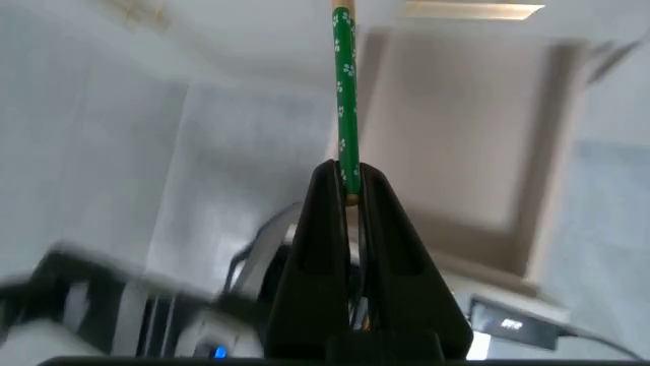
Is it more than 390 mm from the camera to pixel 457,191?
yes
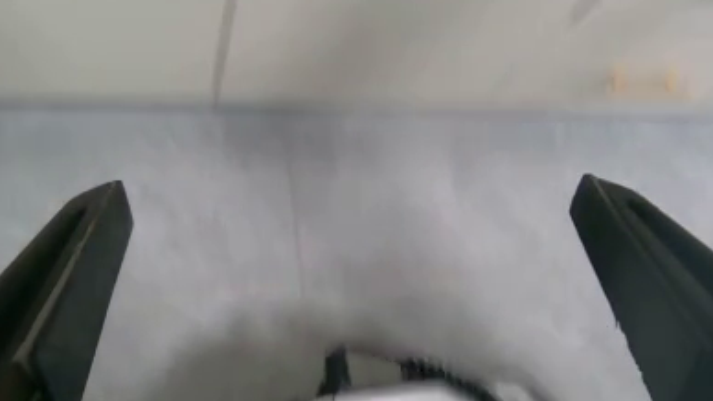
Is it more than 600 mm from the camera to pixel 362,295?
yes
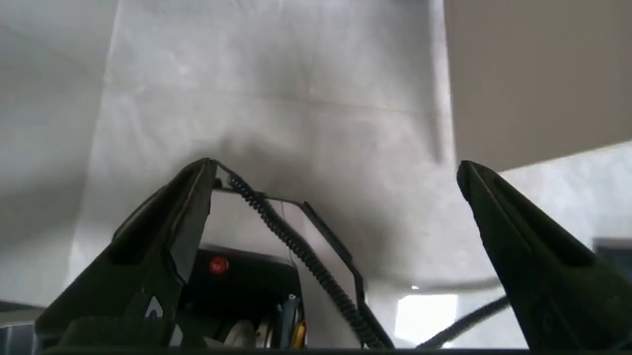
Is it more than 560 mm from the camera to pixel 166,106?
yes
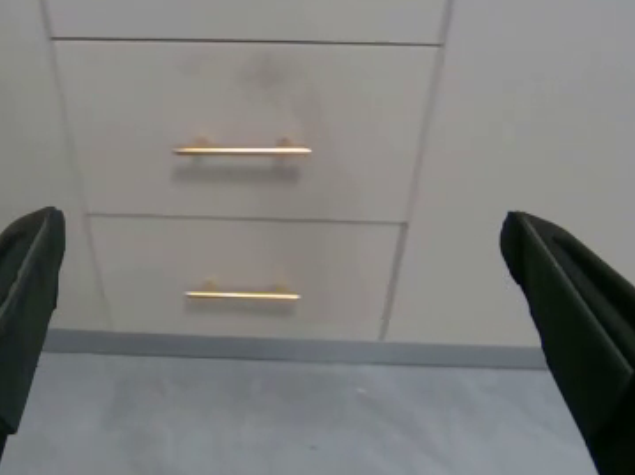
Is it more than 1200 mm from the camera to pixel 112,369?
no
